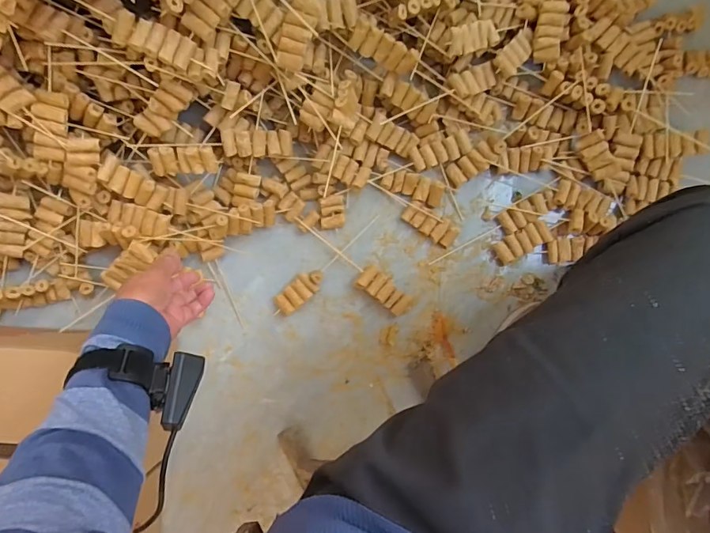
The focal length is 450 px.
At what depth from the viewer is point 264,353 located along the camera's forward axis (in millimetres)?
736

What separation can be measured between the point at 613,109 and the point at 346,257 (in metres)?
0.464

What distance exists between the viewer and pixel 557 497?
29.1 centimetres

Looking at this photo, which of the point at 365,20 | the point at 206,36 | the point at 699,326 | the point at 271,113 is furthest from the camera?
the point at 271,113

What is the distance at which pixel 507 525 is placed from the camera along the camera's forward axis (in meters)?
0.290

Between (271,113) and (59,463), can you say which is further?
(271,113)

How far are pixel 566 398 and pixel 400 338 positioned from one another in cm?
43.0

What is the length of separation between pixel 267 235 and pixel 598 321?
0.530 metres

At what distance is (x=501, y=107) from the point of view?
72.4 cm

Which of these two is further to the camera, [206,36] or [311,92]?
[311,92]

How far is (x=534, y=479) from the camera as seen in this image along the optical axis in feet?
0.955

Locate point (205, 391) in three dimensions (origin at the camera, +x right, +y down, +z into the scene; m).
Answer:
(-0.244, 0.203, 0.731)

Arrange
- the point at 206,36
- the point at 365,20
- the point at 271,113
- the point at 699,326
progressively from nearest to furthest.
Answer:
the point at 699,326
the point at 206,36
the point at 365,20
the point at 271,113

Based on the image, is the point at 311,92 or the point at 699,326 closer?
the point at 699,326

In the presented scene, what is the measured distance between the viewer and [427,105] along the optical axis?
0.679 meters

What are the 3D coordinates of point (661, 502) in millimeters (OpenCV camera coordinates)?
(343, 264, 503)

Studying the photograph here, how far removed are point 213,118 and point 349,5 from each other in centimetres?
24.8

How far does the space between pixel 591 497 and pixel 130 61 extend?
2.305ft

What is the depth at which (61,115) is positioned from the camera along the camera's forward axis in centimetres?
60.6

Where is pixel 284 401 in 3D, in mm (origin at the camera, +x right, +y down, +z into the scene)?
(-115, 219, 729)

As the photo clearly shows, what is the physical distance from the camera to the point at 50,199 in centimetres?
65.0

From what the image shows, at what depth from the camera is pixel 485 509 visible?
29.1 centimetres

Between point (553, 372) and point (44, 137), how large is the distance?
0.676 m
